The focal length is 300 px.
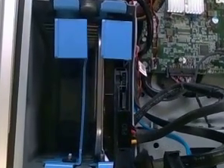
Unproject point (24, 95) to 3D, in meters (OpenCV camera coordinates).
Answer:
(-0.051, 0.007, 0.176)

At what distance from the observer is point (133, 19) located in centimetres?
20.2

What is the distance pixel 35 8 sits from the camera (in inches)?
7.91

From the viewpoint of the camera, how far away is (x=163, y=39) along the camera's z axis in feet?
1.128

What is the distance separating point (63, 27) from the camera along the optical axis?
0.638 feet

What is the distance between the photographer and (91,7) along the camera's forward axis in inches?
7.98

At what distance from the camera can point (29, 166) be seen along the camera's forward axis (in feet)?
0.602

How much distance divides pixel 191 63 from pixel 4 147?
0.762 feet

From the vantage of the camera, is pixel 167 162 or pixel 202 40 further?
pixel 202 40

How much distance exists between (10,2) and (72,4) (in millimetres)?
202

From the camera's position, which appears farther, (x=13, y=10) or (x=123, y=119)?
(x=13, y=10)

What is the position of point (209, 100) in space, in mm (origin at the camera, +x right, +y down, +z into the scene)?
(116, 20, 351)

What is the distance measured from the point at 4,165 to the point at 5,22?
16.4cm

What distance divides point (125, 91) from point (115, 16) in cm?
5.1

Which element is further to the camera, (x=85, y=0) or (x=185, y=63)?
(x=185, y=63)

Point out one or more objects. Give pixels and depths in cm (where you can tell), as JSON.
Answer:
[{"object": "thin blue cable", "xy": [184, 143]}, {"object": "motherboard", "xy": [221, 32], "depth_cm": 35.4}, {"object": "disk", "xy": [117, 50], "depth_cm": 19.7}]

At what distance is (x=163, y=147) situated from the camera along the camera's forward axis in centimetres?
25.0

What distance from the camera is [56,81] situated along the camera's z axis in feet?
1.110
